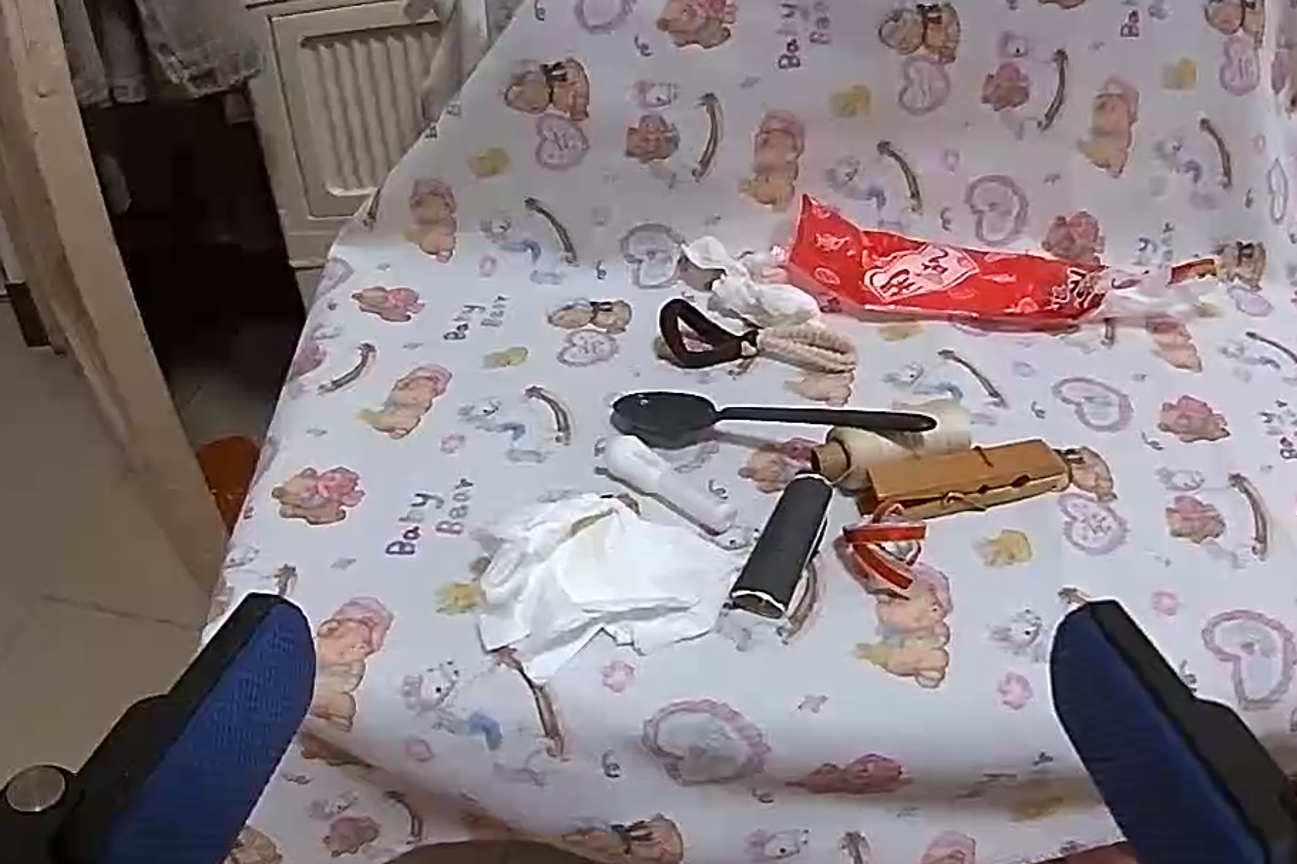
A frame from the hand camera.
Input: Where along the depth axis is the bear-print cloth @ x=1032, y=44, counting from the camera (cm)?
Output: Its depth is about 36.4 centimetres.
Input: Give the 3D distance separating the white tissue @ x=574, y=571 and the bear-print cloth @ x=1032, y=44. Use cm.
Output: My estimate is 30.5 centimetres.
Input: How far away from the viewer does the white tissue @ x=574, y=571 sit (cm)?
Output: The white tissue @ x=574, y=571 sits about 25.7 centimetres away.
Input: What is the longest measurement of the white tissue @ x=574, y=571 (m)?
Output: My estimate is 0.075 metres.
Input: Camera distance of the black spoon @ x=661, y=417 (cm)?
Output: About 31.6 centimetres from the camera.
